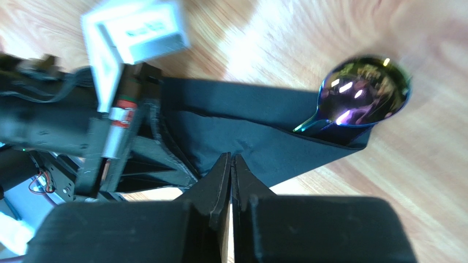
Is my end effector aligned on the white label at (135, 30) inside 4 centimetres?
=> no
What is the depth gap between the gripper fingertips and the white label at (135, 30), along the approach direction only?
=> It's 3.5 centimetres.
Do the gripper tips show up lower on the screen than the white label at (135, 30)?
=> Yes.
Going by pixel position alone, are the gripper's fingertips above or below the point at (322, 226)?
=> In the camera image, the gripper's fingertips are above the point at (322, 226).
